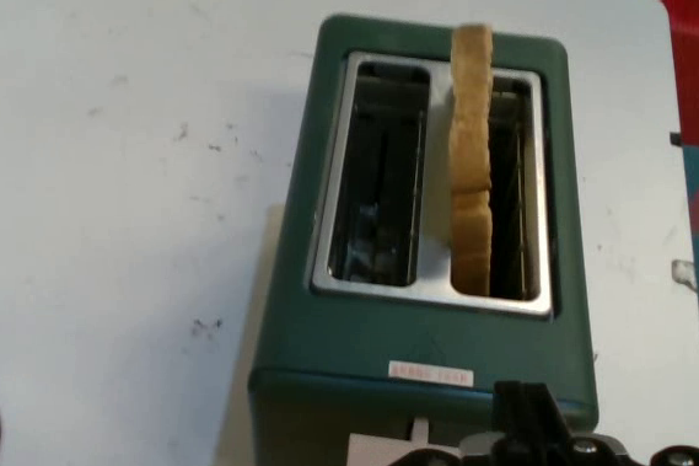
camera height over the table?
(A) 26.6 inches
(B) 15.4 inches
B
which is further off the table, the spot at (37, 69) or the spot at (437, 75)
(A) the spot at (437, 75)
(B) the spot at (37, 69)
A
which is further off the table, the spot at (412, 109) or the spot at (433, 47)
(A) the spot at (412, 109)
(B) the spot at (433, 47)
B
